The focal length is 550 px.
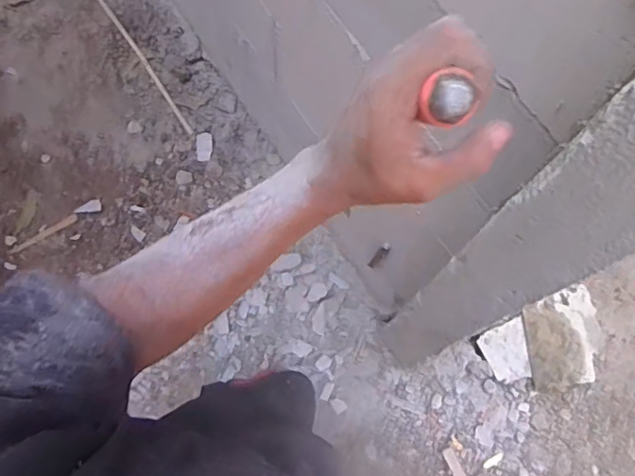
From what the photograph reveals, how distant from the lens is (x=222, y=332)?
149.9cm

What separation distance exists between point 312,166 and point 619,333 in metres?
1.446

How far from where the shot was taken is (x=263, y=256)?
39.9cm

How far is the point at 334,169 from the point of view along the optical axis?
0.359 m

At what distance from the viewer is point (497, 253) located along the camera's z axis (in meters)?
0.678

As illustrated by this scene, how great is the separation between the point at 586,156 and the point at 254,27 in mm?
912

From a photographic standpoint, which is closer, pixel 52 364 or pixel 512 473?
pixel 52 364

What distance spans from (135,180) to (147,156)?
0.085 meters

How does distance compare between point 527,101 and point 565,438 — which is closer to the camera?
point 527,101

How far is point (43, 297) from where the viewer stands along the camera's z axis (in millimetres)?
366

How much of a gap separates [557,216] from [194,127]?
132.8 centimetres

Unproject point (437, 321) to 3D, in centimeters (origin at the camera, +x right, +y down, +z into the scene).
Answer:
(20.8, 14.5, 96.0)

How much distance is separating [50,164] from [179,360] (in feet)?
2.315

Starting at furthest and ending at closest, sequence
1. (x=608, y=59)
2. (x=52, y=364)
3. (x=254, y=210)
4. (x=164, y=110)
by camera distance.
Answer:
1. (x=164, y=110)
2. (x=608, y=59)
3. (x=254, y=210)
4. (x=52, y=364)

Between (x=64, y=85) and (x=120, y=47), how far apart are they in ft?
0.685

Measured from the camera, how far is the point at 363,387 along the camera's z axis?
4.746 feet

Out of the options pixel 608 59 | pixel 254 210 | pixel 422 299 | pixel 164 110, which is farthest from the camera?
pixel 164 110

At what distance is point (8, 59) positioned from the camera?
176.6 centimetres

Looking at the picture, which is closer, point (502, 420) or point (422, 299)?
point (422, 299)

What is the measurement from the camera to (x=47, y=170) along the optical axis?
64.49 inches

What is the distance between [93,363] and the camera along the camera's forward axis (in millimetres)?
339

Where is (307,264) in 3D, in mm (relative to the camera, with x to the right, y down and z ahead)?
(-28, 75, 1547)

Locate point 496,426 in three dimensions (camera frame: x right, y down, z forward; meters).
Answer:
(0.457, 0.481, 1.416)
